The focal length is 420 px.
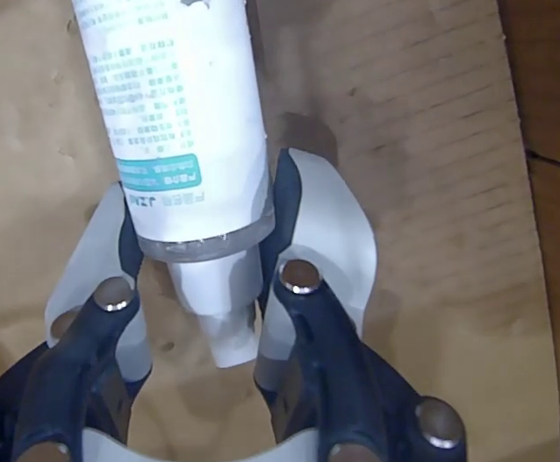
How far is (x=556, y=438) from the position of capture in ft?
0.655

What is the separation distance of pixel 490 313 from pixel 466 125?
0.071 m

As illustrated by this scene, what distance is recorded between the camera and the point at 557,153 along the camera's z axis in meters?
0.127

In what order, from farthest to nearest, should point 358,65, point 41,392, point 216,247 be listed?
point 358,65, point 216,247, point 41,392

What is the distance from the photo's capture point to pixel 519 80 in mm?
128

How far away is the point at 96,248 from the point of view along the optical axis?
96 mm

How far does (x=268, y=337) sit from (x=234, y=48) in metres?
0.060

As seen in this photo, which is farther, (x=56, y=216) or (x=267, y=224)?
(x=56, y=216)

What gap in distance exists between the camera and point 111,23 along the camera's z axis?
0.075m

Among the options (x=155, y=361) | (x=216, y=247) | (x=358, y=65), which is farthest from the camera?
(x=155, y=361)

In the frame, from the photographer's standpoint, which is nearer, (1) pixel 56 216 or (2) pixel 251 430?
(1) pixel 56 216

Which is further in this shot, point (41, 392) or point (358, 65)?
point (358, 65)

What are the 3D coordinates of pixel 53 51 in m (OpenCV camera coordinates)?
(-0.068, -0.052, 0.113)

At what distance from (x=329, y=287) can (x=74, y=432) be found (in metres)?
0.052

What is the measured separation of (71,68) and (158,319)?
3.69 inches

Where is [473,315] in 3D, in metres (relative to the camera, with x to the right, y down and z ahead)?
(0.068, 0.031, 0.167)

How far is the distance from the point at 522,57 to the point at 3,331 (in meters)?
0.196

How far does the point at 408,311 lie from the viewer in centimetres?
16.4

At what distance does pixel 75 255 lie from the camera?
0.313 feet

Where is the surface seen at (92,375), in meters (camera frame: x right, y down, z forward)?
(-0.032, 0.025, 0.073)

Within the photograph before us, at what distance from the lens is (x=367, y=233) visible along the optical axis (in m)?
0.102

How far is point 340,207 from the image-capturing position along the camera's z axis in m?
0.104

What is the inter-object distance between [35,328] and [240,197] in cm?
10.9
